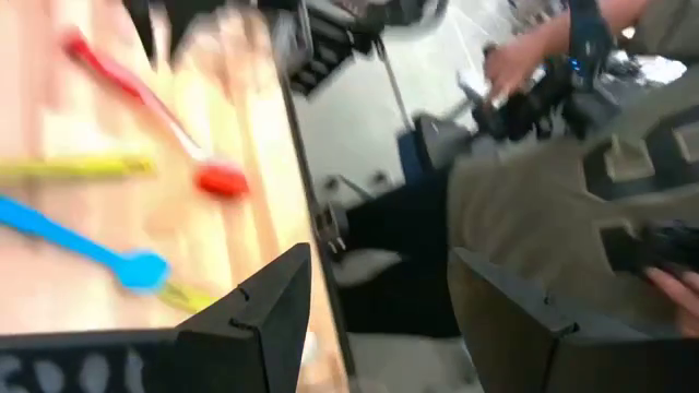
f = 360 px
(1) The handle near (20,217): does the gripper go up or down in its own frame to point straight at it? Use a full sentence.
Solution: In the tool frame, the vertical direction toward the handle near (20,217) is down.
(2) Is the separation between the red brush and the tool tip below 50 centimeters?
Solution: Yes.
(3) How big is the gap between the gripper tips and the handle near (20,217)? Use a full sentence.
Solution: The handle near (20,217) lies roughly 39 centimeters from the fingertips.
